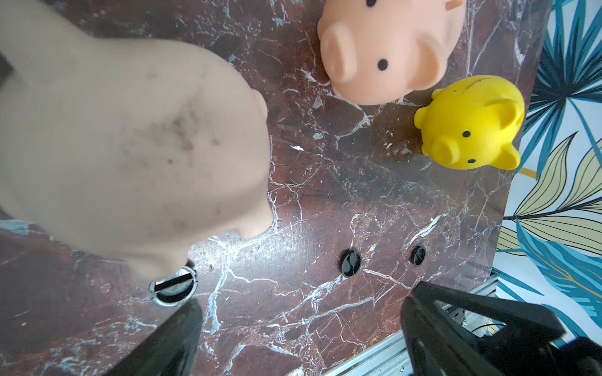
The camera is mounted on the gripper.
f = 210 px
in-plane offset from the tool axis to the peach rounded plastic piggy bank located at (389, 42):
right by 2.4 inches, up by 4.2 inches
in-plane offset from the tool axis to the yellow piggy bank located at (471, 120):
right by 7.7 inches, up by 1.7 inches
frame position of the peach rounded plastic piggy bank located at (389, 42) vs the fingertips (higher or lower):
higher
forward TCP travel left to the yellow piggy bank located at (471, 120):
7.2 inches
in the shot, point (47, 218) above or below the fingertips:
above
